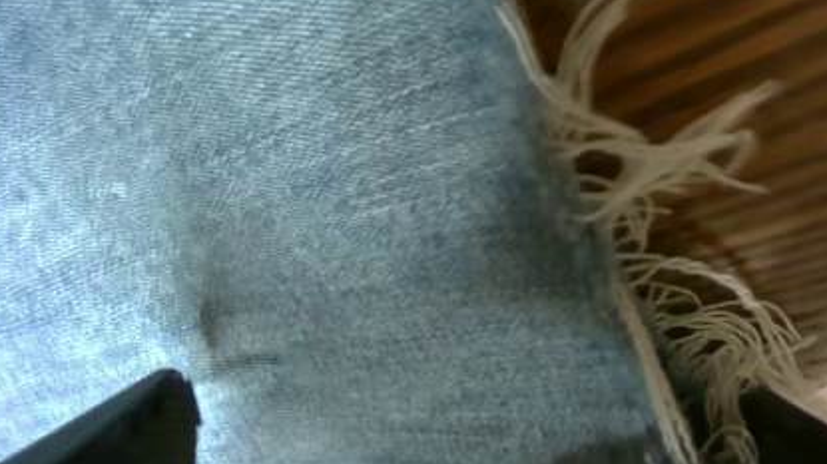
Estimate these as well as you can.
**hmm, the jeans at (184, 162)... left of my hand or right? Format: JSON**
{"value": "left"}

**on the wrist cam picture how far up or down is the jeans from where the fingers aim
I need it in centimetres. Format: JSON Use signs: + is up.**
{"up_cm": 3.7}

